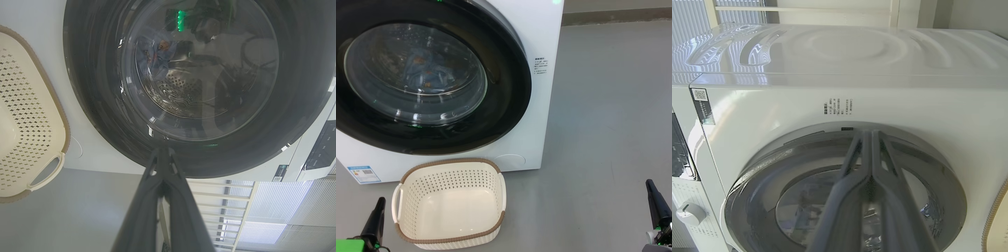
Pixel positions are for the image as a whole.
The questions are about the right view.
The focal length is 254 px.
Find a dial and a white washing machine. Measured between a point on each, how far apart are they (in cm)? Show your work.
Dial: pixel (688, 214), depth ≈ 48.5 cm
White washing machine: pixel (895, 107), depth ≈ 41.0 cm
Difference in the image plane ≈ 44.8 cm
Depth difference = 48.5 − 41.0 = 7.5 cm
Distance = √(difference in the image plane² + depth difference²) = √(44.8² + 7.5²) = 45.4 cm
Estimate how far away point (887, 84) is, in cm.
39.6
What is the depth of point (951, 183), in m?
0.452
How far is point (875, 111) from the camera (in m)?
0.413
